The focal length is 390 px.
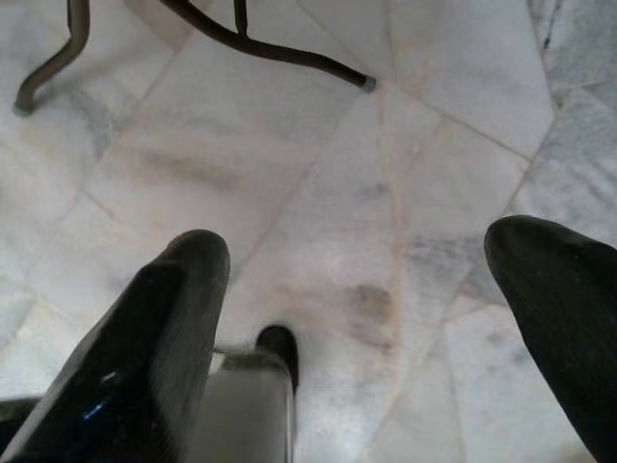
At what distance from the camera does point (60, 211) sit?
66.0 cm

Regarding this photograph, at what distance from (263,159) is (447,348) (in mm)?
427

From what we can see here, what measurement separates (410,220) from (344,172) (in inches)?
5.28

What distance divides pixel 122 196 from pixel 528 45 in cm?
74.9

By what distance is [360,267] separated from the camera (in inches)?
24.84

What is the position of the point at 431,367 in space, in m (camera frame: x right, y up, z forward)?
(0.193, -0.217, 0.611)

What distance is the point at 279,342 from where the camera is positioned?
1.983 feet

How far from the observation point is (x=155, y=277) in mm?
70

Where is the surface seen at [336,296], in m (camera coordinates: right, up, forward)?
(0.046, -0.109, 0.627)

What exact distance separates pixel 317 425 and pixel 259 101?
539 millimetres

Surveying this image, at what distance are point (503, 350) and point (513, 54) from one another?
19.78 inches

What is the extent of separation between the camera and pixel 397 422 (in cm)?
60.5

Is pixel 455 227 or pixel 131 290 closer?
pixel 131 290

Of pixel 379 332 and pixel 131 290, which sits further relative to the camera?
pixel 379 332

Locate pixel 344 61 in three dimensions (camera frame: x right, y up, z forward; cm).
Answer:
(6.3, 29.2, 67.7)

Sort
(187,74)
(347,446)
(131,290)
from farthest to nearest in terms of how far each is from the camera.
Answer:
1. (187,74)
2. (347,446)
3. (131,290)

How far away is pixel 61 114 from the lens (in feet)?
2.240

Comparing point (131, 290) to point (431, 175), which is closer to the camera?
point (131, 290)

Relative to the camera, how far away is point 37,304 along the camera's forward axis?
2.103 ft

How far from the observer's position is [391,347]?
2.020 feet

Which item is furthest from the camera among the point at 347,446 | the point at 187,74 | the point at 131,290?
the point at 187,74

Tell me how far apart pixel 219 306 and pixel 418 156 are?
23.89 inches

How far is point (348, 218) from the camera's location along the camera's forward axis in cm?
64.1
